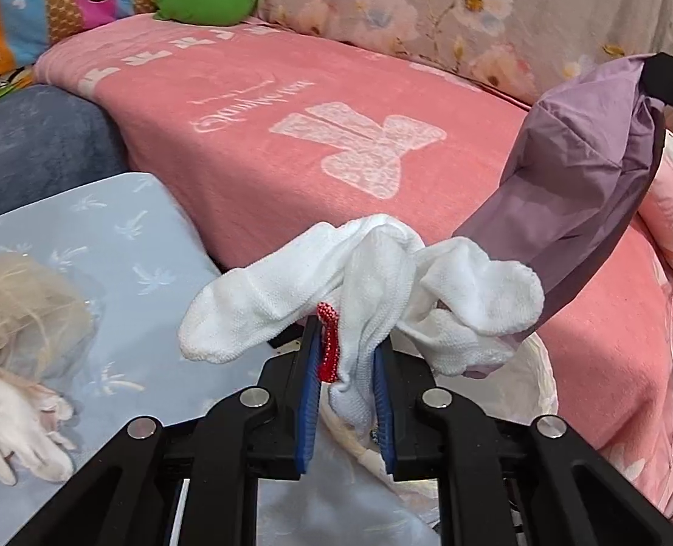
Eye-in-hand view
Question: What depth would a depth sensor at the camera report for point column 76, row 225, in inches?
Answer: 15.2 in

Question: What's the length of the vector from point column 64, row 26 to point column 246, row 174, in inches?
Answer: 33.0 in

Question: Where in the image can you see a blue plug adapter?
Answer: I can't see the blue plug adapter here.

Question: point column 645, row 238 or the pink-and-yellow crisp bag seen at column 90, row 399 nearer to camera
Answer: I can't answer that: there isn't a pink-and-yellow crisp bag in the photo.

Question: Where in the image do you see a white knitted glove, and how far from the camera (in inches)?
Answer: column 359, row 296, 4.3 in

